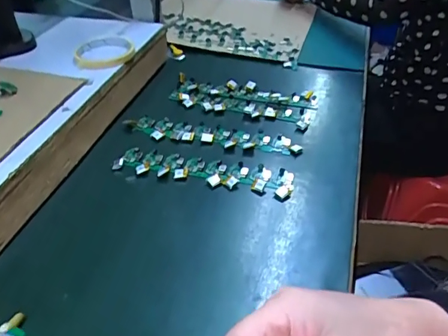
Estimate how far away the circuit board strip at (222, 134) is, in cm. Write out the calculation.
Opposite edges: (124, 124), (302, 147)
Physical span ~ 24.9 cm
Span in pixels = sqrt((302 - 124)**2 + (147 - 124)**2) = 179 px
Focal length ~ 430 px
Distance = focal length * physical span / span in pixels = 430 * 24.9 / 179 = 59.8 cm
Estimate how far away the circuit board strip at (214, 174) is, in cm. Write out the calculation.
Opposite edges: (121, 156), (294, 187)
Physical span ~ 21.9 cm
Span in pixels = sqrt((294 - 121)**2 + (187 - 156)**2) = 176 px
Distance = focal length * physical span / span in pixels = 430 * 21.9 / 176 = 53.5 cm
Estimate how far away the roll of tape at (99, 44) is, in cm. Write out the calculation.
Opposite edges: (73, 58), (135, 48)
Physical span ~ 9.3 cm
Span in pixels = sqrt((135 - 73)**2 + (58 - 48)**2) = 63 px
Distance = focal length * physical span / span in pixels = 430 * 9.3 / 63 = 63.5 cm
